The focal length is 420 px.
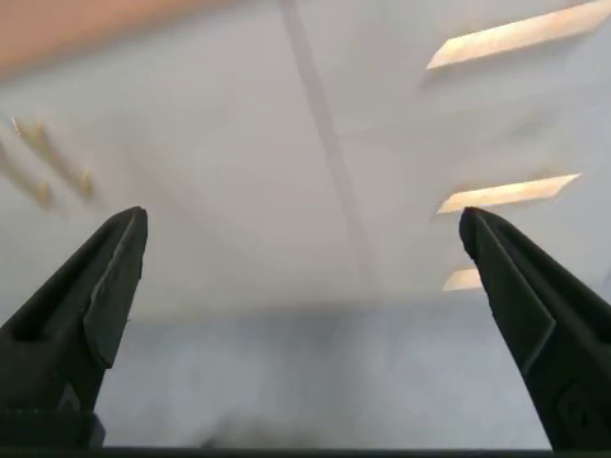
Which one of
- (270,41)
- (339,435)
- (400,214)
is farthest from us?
(339,435)

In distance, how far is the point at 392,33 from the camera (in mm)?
375

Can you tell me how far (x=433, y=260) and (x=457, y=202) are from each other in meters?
0.128

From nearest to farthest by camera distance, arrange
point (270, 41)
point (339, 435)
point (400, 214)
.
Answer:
1. point (270, 41)
2. point (400, 214)
3. point (339, 435)

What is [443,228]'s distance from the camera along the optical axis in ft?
1.931

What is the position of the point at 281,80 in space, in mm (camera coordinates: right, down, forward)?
(-24, -147, 413)

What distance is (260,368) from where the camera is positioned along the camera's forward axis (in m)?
0.956

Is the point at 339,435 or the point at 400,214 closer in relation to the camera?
the point at 400,214

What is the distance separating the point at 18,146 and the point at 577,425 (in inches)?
23.68

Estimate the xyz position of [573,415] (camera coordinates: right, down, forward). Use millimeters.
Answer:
(50, 35, 82)

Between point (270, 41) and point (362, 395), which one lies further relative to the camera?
point (362, 395)

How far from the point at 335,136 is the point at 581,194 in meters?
0.312

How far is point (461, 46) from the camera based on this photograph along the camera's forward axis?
0.385 m

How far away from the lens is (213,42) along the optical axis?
0.382 meters

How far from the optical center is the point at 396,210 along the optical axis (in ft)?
1.850

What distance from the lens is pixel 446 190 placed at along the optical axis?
0.531 meters

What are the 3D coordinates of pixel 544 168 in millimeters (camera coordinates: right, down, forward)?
(274, -70, 499)

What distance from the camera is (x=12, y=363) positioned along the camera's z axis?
0.220 feet

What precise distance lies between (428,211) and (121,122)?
396 millimetres

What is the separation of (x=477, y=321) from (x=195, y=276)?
567mm

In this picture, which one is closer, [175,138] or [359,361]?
[175,138]

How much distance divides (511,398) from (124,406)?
2.881 feet

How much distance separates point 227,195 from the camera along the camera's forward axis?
55.2 cm
